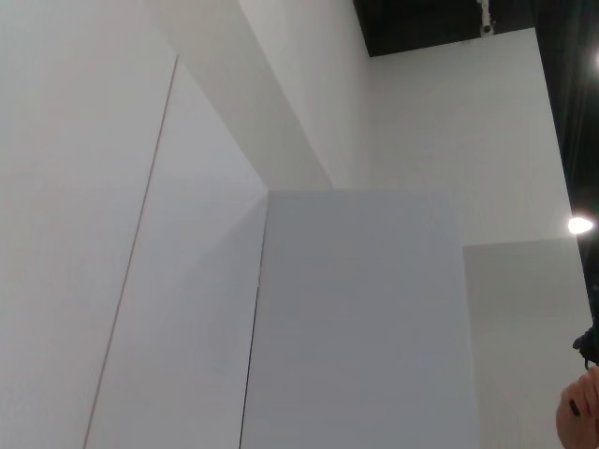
Query: how far is it pixel 430,50 to pixel 138,36
(in centimeters)
Result: 192.7
Query: how much further is pixel 383,134 than pixel 302,308 from the cam
(in centimeters)
Result: 124.7
Query: How far away does pixel 226,105 sit from the point where this was shot, in centimeters?
Result: 105.2
Query: Find the depth of pixel 227,130. (in centimeters)
Result: 100.0
Query: How far back from the lens is pixel 348,372, in centimeters?
Result: 95.9
